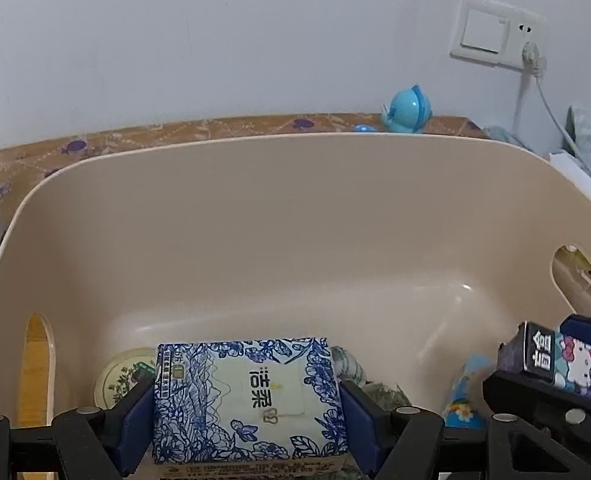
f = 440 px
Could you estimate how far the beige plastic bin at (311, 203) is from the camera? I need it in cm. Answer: 24.6
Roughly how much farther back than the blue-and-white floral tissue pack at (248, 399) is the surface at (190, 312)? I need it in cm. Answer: 13.4
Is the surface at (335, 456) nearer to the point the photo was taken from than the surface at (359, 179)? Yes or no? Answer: Yes.
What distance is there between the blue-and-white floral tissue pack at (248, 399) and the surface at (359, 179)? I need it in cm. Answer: 15.1
